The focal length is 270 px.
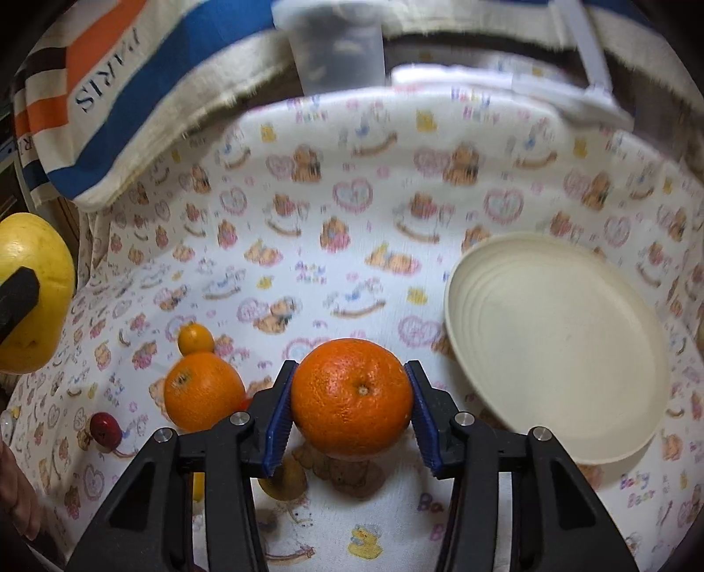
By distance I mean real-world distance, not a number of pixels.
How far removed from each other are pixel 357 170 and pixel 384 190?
0.029m

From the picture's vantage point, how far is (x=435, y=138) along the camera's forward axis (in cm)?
17.3

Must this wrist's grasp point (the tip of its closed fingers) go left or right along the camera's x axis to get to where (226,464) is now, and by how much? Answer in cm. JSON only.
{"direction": "left", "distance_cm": 3.4}

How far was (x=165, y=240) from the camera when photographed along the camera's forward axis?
311mm

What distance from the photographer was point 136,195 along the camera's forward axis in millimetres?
277

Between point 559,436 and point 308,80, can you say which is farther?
point 308,80

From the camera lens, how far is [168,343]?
0.193 meters

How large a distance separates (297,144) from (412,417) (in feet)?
0.712

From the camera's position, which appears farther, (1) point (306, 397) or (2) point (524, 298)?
(2) point (524, 298)

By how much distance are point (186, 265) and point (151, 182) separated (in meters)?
0.131

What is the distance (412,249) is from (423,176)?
2.61 inches

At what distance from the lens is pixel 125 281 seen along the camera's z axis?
28.9cm

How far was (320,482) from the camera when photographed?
4.42 inches

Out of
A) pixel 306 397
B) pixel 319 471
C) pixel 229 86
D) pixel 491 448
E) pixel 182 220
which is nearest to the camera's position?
pixel 491 448

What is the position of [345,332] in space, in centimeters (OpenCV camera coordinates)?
(-0.4, 2.4, 18.4)

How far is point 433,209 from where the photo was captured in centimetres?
21.6

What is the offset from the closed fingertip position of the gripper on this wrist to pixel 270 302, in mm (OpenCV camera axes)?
(-69, -32, 87)

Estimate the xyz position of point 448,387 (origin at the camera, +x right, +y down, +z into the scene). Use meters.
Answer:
(0.056, 0.052, 0.144)

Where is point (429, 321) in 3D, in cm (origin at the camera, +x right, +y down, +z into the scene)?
(5.4, 1.7, 18.2)

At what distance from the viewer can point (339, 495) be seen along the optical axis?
106mm

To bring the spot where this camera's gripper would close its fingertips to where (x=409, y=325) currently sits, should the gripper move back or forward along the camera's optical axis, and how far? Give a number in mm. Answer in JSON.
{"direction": "forward", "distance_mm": 52}

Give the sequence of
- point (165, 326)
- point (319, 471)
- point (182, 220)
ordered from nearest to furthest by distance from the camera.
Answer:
point (319, 471)
point (165, 326)
point (182, 220)

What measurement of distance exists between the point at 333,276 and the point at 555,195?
0.690ft

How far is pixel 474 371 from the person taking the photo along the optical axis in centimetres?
13.4

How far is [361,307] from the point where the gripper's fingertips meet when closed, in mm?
76

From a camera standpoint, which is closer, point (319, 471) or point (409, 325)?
point (319, 471)
